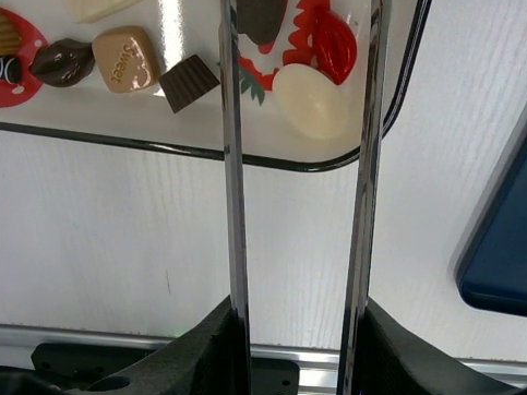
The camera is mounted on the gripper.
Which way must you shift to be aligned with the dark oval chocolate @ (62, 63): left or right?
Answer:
left
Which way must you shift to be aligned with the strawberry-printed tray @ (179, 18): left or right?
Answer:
left
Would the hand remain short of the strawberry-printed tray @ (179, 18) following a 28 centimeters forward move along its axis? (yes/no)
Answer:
no
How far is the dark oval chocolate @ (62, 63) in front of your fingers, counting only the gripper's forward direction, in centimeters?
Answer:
around 10.7 centimeters
